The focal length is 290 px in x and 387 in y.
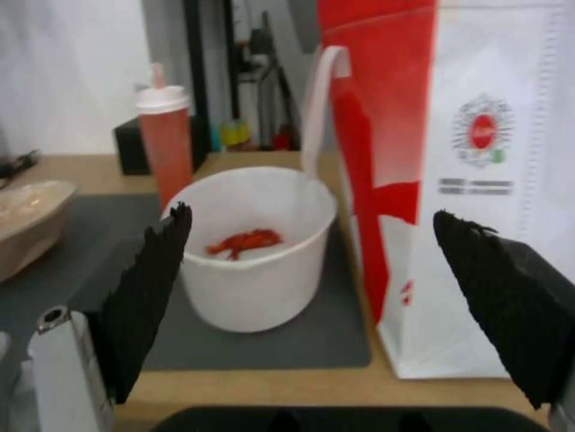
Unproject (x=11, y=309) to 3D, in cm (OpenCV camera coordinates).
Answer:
(-39.1, 9.7, 40.6)

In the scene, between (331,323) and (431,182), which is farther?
(331,323)

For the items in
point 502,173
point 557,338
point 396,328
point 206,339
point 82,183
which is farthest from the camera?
point 82,183

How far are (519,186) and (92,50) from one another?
1.025 metres

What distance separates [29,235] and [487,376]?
627 mm

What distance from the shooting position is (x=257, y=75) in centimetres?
203.5

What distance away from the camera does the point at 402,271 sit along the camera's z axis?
28.6 centimetres

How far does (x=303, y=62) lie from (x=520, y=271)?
10.052 ft

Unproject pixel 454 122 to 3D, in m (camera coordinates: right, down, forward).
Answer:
(0.138, -0.059, 0.242)

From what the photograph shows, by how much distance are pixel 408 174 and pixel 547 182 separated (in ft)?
0.361

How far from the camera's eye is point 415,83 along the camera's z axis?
0.245 metres

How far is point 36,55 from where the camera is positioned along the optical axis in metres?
0.847

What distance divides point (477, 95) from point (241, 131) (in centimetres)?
96.7

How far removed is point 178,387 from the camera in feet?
1.034

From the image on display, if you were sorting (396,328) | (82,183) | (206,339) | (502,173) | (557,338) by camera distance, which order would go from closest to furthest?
(557,338)
(502,173)
(396,328)
(206,339)
(82,183)

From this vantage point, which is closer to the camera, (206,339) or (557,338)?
(557,338)

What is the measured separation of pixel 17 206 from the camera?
1.701ft

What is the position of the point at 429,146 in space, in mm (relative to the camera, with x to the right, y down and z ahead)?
(119, -45, 249)

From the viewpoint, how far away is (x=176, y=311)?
1.297 ft

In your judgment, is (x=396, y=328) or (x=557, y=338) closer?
(x=557, y=338)

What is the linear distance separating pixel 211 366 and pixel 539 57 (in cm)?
37.7

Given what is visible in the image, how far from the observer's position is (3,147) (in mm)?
943

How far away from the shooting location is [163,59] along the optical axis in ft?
2.964
